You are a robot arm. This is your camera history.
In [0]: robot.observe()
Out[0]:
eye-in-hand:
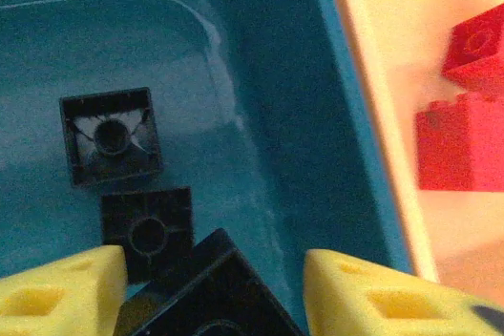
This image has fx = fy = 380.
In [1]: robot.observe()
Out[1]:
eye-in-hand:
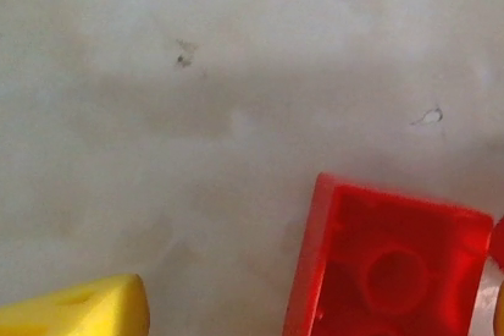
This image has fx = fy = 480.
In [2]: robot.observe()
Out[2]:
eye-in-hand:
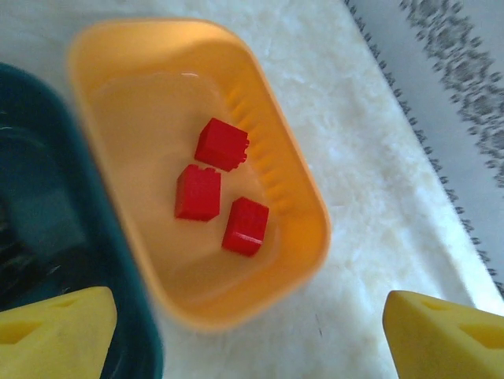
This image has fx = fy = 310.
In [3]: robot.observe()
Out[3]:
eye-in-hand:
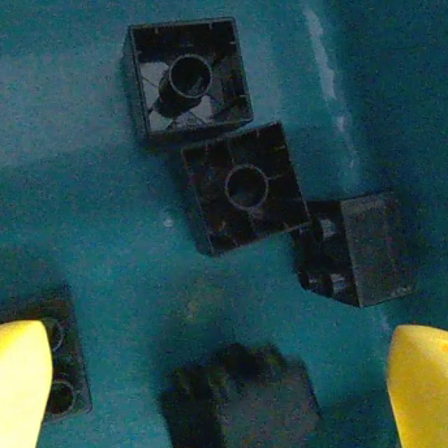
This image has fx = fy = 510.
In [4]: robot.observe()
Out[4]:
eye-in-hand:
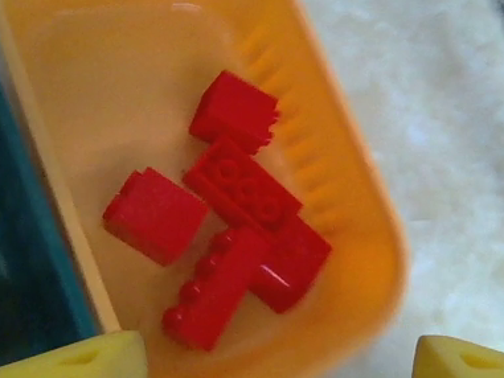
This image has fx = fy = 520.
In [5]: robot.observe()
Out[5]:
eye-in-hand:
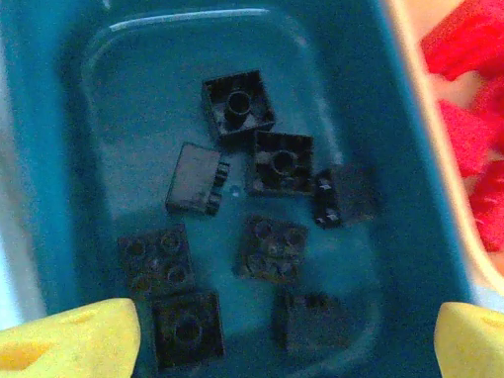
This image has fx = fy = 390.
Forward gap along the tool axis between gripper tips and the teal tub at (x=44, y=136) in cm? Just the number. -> 7
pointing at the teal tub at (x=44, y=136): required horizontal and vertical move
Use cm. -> left 10, then up 2
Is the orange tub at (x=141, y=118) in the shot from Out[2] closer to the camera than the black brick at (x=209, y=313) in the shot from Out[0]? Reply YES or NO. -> NO
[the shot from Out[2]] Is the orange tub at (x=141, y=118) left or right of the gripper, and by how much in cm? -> left 10
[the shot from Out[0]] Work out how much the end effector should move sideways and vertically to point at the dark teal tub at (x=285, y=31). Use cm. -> right 2, then up 4
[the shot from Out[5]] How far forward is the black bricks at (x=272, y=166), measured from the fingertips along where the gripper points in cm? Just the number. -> 11
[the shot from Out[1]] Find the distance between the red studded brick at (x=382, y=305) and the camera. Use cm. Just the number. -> 9
